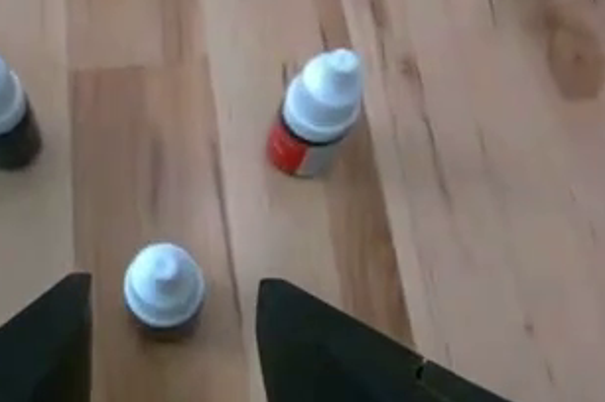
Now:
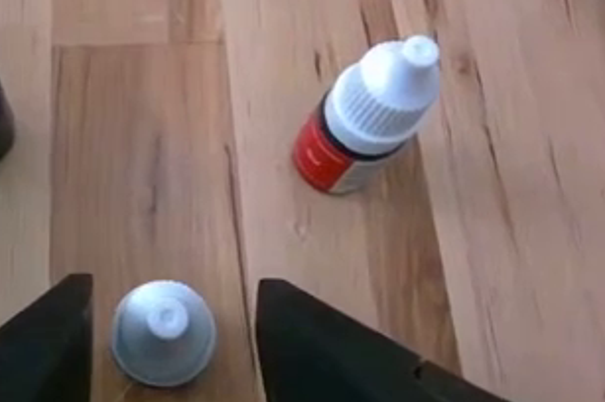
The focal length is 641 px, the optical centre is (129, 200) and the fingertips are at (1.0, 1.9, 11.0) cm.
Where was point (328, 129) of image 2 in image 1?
[286, 123]
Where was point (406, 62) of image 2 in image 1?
[334, 69]
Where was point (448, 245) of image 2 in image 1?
[395, 214]
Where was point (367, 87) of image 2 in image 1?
[309, 90]
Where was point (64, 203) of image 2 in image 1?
[83, 194]
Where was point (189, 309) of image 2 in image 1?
[181, 264]
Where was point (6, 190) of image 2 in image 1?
[37, 185]
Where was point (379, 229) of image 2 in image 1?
[338, 203]
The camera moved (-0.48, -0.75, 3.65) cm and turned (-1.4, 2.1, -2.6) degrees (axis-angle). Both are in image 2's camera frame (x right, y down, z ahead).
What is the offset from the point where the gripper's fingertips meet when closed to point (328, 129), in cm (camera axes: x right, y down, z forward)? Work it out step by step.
Same point in image 1: (286, 123)
Lens distortion: small
Corrected for the turn = (286, 123) rotated by (1.4, -2.1, 2.6) degrees = (265, 114)
Shift in x = 265 - 328 = -63 px
Pixels from centre = 265 - 129 = 136 px
Depth = (focal length × move right - pixels from centre × move ahead) / shift = (641 × (-0.48) - 136 × 3.65) / (-63) = (-307.68 - 496.4) / (-63) = -804.08 / (-63) = 12.8 cm
Right of the camera = (x - centre x) × depth / focal length = (328 - 129) × 12.8 / 641 = 4.0 cm
Down from the camera = (y - centre y) × depth / focal length = (129 - 200) × 12.8 / 641 = -1.4 cm
From the fingertips = (right, down, depth) - fingertips = (4.0, -1.4, 12.8) - (1.0, 1.9, 11.0) = (3.0, -3.3, 1.8) cm
Between the fingers? no
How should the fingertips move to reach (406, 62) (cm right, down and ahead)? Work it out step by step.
Same point in image 1: (334, 69)
Lens distortion: small
Corrected for the turn = (334, 69) rotated by (1.4, -2.1, 2.6) degrees = (315, 63)
Shift in x = 315 - 406 = -91 px
Pixels from centre = 315 - 129 = 186 px
Depth = (focal length × move right - pixels from centre × move ahead) / shift = (641 × (-0.48) - 186 × 3.65) / (-91) = (-307.68 - 678.9) / (-91) = -986.58 / (-91) = 10.8 cm
Right of the camera = (x - centre x) × depth / focal length = (406 - 129) × 10.8 / 641 = 4.7 cm
Down from the camera = (y - centre y) × depth / focal length = (62 - 200) × 10.8 / 641 = -2.3 cm
From the fingertips = (right, down, depth) - fingertips = (4.7, -2.3, 10.8) - (1.0, 1.9, 11.0) = (3.7, -4.2, -0.2) cm
Between the fingers? no
